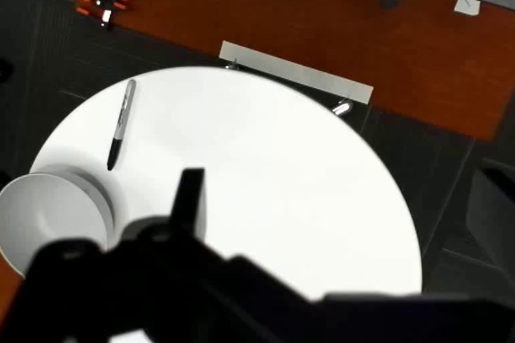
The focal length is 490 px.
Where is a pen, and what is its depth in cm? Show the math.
Position in the image: (131, 83)
Opposite edges: (109, 169), (133, 80)
Apparent size = √((133 − 109)² + (169 − 80)²) = 92 px
Actual size ≈ 13.7 cm
Distance = focal length × actual size ÷ apparent size = 490 × 13.7 ÷ 92 = 73.0 cm
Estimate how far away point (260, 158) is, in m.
0.68
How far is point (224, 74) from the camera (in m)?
0.65
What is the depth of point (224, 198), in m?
0.70
